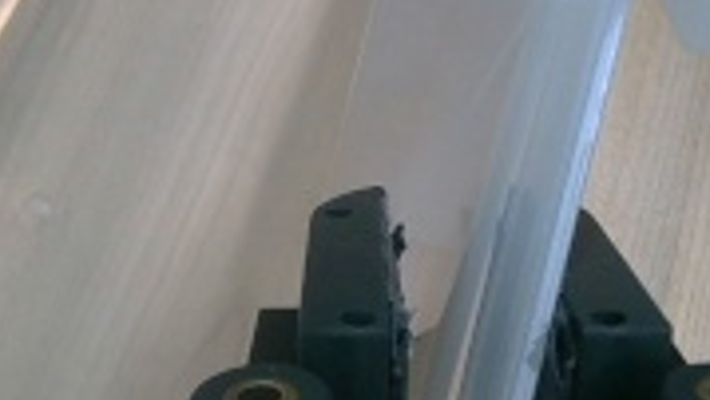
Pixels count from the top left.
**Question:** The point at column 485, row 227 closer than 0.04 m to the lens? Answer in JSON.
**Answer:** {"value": false}

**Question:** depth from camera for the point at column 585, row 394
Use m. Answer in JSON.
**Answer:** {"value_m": 0.075}

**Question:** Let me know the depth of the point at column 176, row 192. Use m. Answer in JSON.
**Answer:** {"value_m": 0.176}

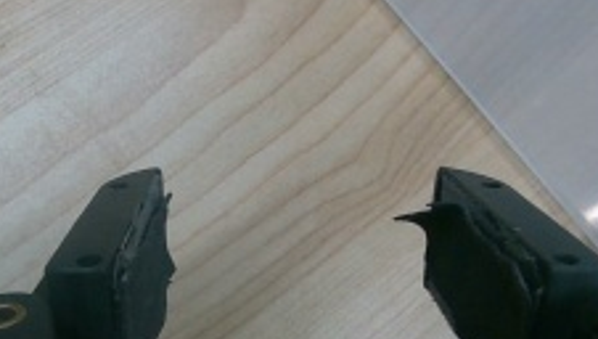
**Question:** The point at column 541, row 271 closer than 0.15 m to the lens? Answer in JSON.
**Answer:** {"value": true}

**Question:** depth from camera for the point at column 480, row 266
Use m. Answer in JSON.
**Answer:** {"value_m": 0.091}

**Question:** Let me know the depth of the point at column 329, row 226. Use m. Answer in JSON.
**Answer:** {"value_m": 0.161}

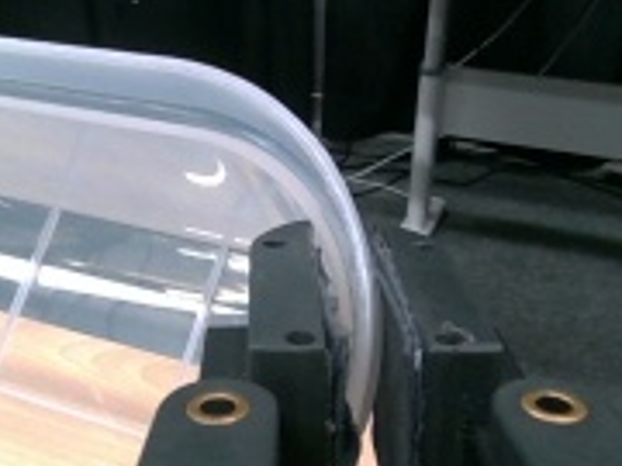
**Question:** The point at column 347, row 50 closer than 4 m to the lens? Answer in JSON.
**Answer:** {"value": true}

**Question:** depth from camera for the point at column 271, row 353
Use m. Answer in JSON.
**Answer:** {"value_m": 0.078}

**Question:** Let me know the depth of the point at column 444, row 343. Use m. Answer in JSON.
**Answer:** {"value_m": 0.081}

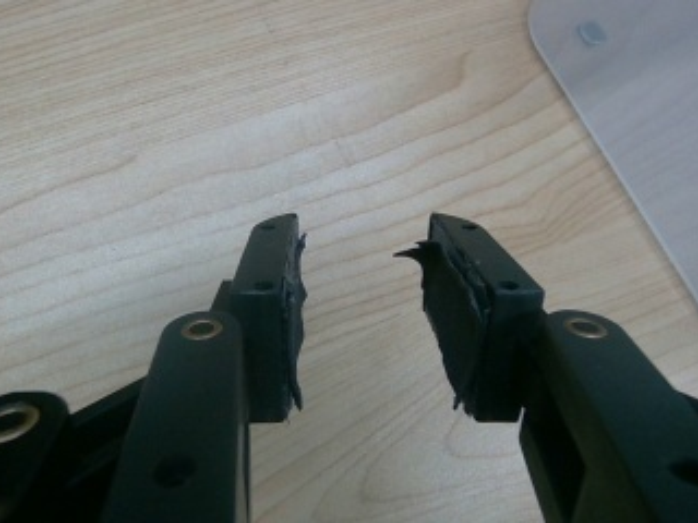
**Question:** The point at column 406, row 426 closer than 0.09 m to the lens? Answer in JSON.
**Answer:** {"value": false}

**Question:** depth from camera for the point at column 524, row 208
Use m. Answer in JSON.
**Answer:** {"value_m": 0.176}

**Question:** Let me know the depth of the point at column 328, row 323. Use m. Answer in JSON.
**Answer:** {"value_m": 0.154}

